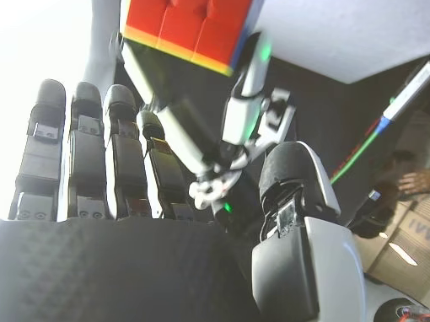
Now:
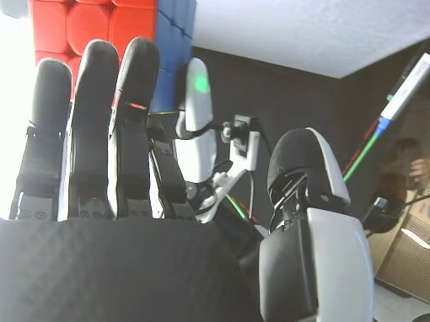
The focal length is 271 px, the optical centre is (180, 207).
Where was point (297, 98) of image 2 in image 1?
[305, 97]
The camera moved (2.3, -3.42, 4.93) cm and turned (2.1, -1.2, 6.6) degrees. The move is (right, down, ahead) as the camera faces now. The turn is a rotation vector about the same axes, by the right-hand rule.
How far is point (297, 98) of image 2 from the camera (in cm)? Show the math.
Match in image 1: (305, 97)
Lens distortion: small
Corrected for the turn = (305, 97) rotated by (-2.1, 1.2, -6.6) degrees = (297, 94)
Parallax in y = 94 - 98 = -4 px, too small to triangulate
Depth ≈ 88.3 cm
